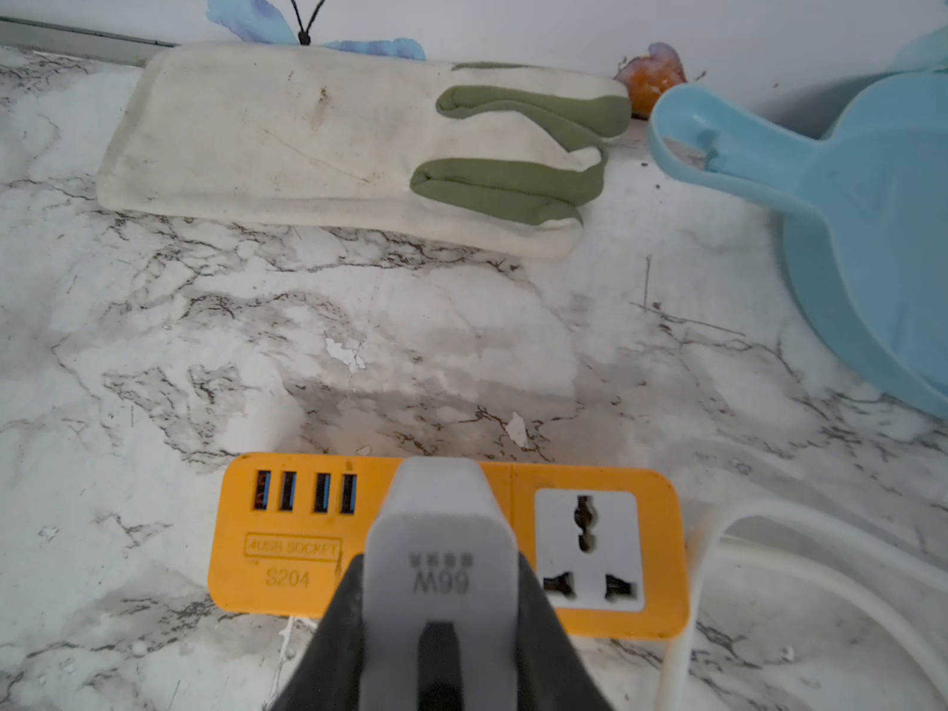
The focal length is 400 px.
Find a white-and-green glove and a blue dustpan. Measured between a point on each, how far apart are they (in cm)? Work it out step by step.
White-and-green glove: at (286, 140), depth ~ 20.4 cm
Blue dustpan: at (870, 247), depth ~ 17.7 cm
Gap across the image ~ 27.5 cm
Depth gap = 20.4 - 17.7 = 2.7 cm
Straight-line distance = sqrt(gap across the image**2 + depth gap**2) = sqrt(27.5**2 + 2.7**2) = 27.6 cm
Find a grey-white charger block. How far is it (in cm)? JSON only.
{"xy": [440, 528], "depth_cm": 7.4}
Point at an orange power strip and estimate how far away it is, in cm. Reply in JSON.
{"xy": [286, 555], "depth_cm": 13.4}
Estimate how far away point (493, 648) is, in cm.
7.1
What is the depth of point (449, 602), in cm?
7.2
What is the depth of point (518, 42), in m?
0.206
